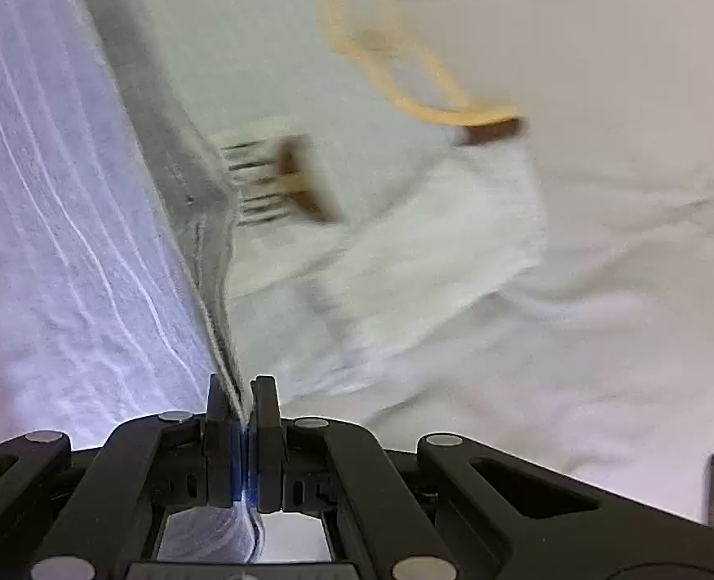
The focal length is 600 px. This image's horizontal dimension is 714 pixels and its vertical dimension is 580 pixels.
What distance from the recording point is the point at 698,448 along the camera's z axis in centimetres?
48.7

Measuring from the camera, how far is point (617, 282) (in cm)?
51.3

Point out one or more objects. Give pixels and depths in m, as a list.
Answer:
- T-shirt [250,29]: 0.417 m

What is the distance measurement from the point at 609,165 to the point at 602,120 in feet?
0.191

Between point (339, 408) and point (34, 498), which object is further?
point (339, 408)

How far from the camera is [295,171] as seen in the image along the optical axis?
402mm

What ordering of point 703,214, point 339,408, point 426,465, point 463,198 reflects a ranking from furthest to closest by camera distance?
point 703,214 > point 463,198 > point 339,408 > point 426,465

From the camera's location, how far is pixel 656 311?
1.723ft

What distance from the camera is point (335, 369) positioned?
38.1 centimetres

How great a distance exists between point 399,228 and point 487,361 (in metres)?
0.120

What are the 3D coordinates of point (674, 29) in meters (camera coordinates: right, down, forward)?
(0.496, -0.371, 0.754)

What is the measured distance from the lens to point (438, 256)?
44.4cm

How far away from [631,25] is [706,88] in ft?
0.538

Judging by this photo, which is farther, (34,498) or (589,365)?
(589,365)

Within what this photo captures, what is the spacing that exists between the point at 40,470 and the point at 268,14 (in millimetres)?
431

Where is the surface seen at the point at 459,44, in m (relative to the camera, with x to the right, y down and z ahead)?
(0.103, -0.224, 0.523)

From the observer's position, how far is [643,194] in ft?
1.925

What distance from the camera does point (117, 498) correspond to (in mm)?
67
